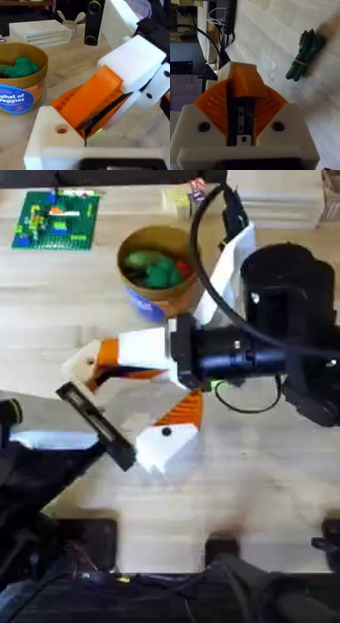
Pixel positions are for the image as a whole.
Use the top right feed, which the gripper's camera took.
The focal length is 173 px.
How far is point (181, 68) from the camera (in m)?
1.734
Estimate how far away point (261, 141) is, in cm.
10.3
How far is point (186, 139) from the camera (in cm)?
10.5
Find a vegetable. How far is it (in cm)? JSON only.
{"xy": [305, 54], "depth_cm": 29.0}
